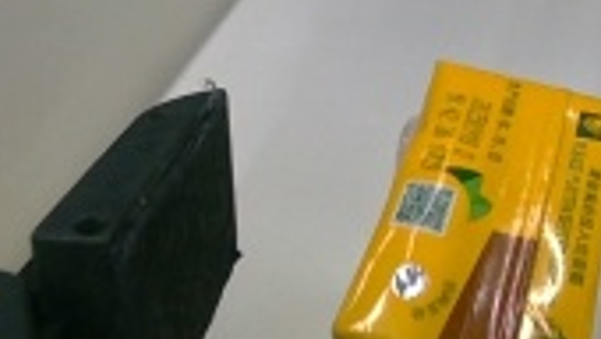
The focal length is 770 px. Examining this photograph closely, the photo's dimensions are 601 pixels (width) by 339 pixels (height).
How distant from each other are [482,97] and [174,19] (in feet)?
0.577

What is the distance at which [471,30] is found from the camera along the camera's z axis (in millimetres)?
307

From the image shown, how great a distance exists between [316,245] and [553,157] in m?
0.127

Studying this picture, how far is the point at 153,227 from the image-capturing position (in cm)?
7.6

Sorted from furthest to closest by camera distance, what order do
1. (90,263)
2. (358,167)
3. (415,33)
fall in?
(415,33), (358,167), (90,263)

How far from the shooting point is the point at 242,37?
0.315 meters

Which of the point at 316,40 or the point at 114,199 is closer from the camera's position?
the point at 114,199

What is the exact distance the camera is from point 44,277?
72 millimetres

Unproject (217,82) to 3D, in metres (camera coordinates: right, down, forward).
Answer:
(-0.031, -0.034, 0.301)

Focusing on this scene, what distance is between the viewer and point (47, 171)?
0.257 metres

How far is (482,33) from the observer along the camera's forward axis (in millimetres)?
306

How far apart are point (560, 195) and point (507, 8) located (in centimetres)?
19.8

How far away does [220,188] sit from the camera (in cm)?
9.4

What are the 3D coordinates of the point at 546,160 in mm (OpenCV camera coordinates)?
(45, -2, 138)

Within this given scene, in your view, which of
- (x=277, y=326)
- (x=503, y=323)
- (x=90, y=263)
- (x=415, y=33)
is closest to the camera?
(x=90, y=263)

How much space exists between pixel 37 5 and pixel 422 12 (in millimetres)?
154

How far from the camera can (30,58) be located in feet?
0.777

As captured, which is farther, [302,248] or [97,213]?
[302,248]

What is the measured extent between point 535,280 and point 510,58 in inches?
7.43

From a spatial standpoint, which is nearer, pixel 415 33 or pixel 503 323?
pixel 503 323

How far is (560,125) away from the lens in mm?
141

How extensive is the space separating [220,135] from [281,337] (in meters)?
0.155

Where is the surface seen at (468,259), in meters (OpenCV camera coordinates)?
(0.028, 0.015, 0.129)
